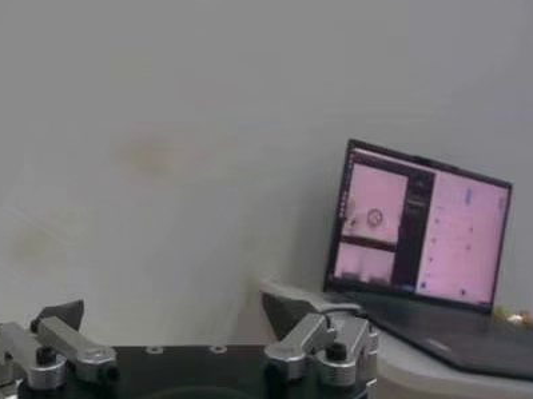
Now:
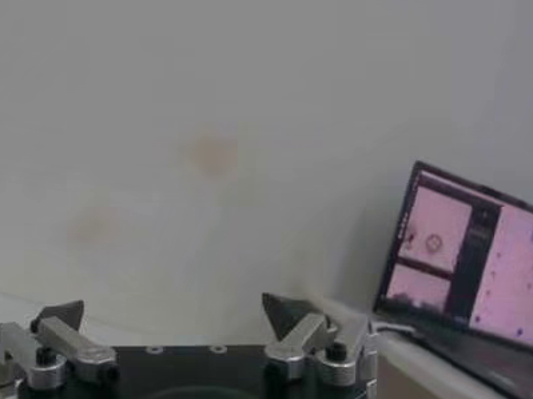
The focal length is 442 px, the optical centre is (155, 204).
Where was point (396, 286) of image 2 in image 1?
[342, 264]
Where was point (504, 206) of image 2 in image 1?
[437, 173]
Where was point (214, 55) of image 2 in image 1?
[139, 54]
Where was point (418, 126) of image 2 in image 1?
[350, 103]
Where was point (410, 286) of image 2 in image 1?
[357, 262]
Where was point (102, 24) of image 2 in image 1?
[20, 34]
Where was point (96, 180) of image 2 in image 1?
[34, 194]
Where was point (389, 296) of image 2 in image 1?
[337, 275]
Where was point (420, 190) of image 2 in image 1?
[356, 167]
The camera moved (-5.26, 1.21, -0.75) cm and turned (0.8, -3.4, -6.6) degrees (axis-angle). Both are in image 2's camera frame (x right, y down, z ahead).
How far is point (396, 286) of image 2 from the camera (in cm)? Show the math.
Match in image 1: (342, 264)
Lens distortion: small
Corrected for the turn = (342, 264) rotated by (-0.8, 3.4, 6.6) degrees = (365, 295)
Shift in x = 365 − 396 = -31 px
Pixels from centre = 365 − 155 = 210 px
Depth = (focal length × move right − pixels from centre × move ahead) / shift = (442 × (-5.26) − 210 × (-0.75)) / (-31) = (-2324.92 − (-157.5)) / (-31) = -2167.42 / (-31) = 69.9 cm
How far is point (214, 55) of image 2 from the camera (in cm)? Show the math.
Match in image 1: (139, 54)
Lens distortion: small
Corrected for the turn = (139, 54) rotated by (-0.8, 3.4, 6.6) degrees = (182, 61)
Shift in x = 182 − 214 = -32 px
Pixels from centre = 182 − 155 = 27 px
Depth = (focal length × move right − pixels from centre × move ahead) / shift = (442 × (-5.26) − 27 × (-0.75)) / (-32) = (-2324.92 − (-20.25)) / (-32) = -2304.67 / (-32) = 72.0 cm
